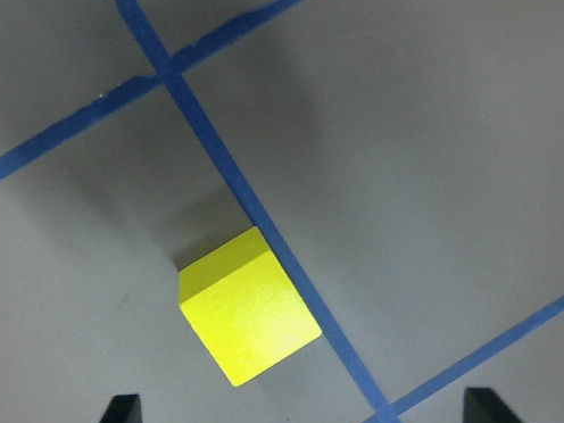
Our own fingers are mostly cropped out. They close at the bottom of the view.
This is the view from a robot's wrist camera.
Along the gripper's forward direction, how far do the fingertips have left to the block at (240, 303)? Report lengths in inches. 3.1in more.
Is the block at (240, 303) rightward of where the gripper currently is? no
